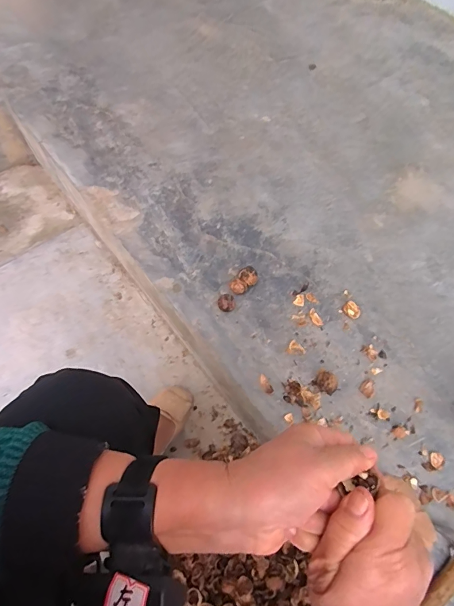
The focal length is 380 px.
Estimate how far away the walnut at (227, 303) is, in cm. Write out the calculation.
Endpoints: (226, 293), (226, 312)
True size ≈ 3.5 cm
Size in pixels = 312 - 293 = 19 px
Distance = focal length × true size / size in pixels = 380 × 3.5 / 19 = 70.0 cm
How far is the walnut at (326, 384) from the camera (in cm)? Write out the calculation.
Endpoints: (326, 370), (326, 394)
True size ≈ 3.9 cm
Size in pixels = 394 - 370 = 24 px
Distance = focal length × true size / size in pixels = 380 × 3.9 / 24 = 61.8 cm
